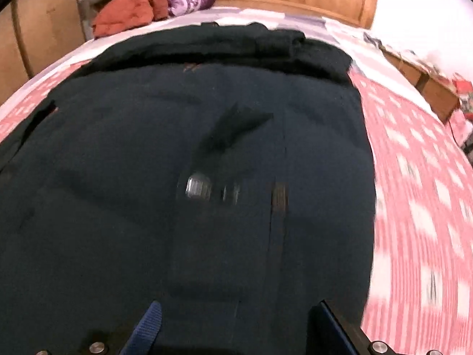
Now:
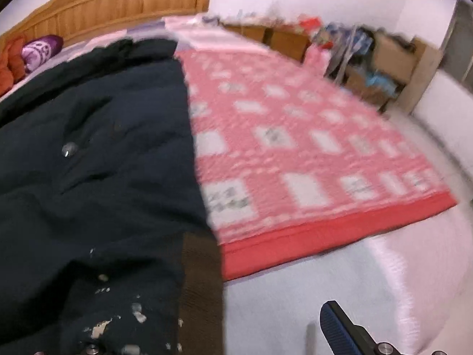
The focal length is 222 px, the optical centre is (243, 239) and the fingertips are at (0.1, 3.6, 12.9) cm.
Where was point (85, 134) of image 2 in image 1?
[229, 173]
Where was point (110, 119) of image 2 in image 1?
[270, 167]
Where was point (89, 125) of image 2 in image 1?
[238, 157]
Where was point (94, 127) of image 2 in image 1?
[245, 168]
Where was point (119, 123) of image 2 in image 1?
[282, 187]
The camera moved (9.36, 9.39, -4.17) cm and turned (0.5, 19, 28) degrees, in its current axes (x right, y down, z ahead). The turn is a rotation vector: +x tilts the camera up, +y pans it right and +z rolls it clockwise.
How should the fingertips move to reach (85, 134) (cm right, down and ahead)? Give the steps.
Match in image 1: (229, 173)
Lens distortion: too large to triangulate
Estimated depth: about 17.0 cm
Right of the camera: about -16.5 cm
Down from the camera: about -11.0 cm
From the fingertips = (right, down, depth) - fingertips = (-16.5, -11.0, 17.0) - (0.1, 3.6, 12.9) = (-16.6, -14.6, 4.1) cm
Between the fingers? no
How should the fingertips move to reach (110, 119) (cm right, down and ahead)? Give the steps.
Match in image 1: (270, 167)
Lens distortion: too large to triangulate
Estimated depth: about 18.8 cm
Right of the camera: about -14.8 cm
Down from the camera: about -13.4 cm
From the fingertips = (right, down, depth) - fingertips = (-14.8, -13.4, 18.8) - (0.1, 3.6, 12.9) = (-14.9, -17.0, 5.9) cm
Between the fingers? no
